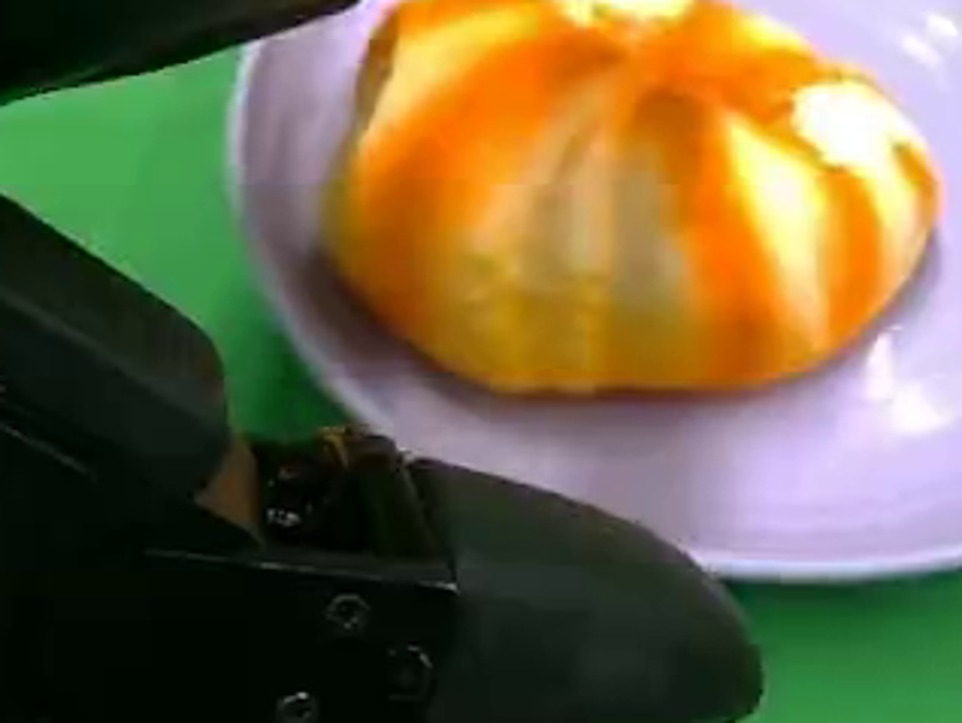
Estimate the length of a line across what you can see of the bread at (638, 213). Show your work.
Real size ≈ 9.9 cm
Edges: (366, 56), (853, 337)
Apparent size = sqrt((853 - 366)^2 + (337 - 56)^2) = 562 px
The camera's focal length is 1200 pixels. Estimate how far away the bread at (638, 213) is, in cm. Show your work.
Depth = focal length * real size / apparent size = 1200 * 9.9 / 562 = 21.1 cm
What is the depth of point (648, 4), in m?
0.22
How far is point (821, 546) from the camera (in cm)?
18.6
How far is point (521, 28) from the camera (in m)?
0.21
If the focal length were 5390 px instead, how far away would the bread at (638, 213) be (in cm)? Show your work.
Depth = focal length * real size / apparent size = 5390 * 9.9 / 562 = 94.9 cm
